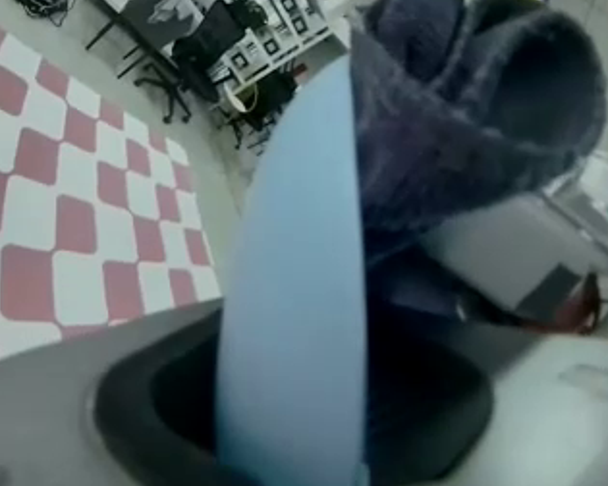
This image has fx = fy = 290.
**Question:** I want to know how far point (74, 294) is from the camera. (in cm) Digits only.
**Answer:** 30.9

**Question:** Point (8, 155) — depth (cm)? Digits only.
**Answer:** 25.3

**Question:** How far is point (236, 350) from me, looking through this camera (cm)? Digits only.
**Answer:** 8.7

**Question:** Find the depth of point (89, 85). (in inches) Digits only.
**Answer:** 53.8

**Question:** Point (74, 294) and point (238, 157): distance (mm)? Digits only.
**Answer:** 3316

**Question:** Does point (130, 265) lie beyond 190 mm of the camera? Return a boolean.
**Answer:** True

